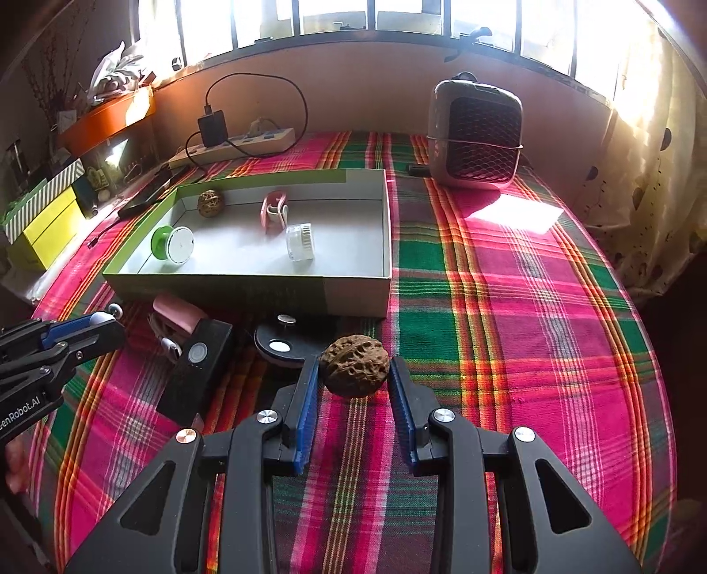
the brown pitted nut near [354, 363] width (cm):
2.9
closer one (the plaid cloth, the brown pitted nut near [354, 363]):
brown pitted nut
